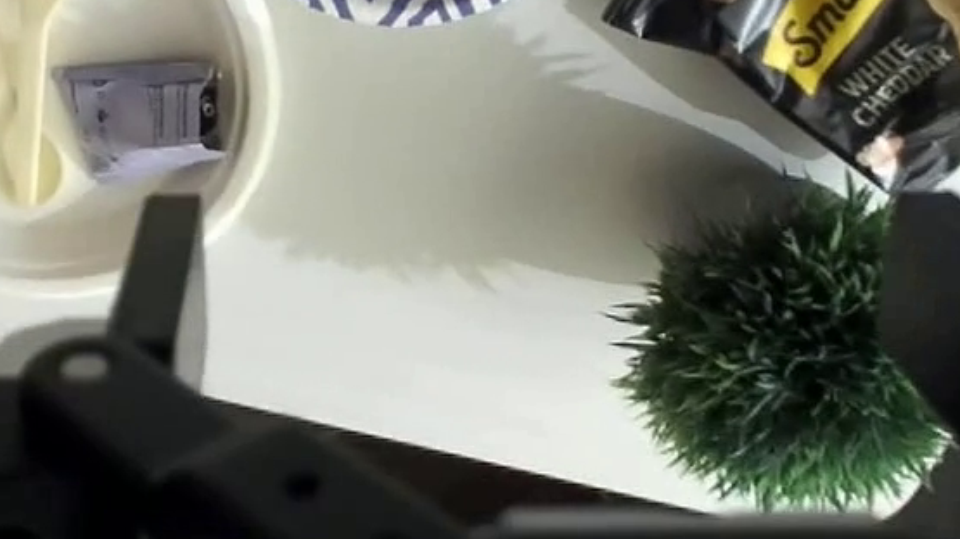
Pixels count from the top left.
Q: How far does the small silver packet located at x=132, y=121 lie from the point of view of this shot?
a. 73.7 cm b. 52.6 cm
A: b
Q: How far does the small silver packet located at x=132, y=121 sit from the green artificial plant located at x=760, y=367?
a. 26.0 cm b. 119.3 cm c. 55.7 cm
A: a
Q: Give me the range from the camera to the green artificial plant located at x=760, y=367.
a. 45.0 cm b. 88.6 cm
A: a
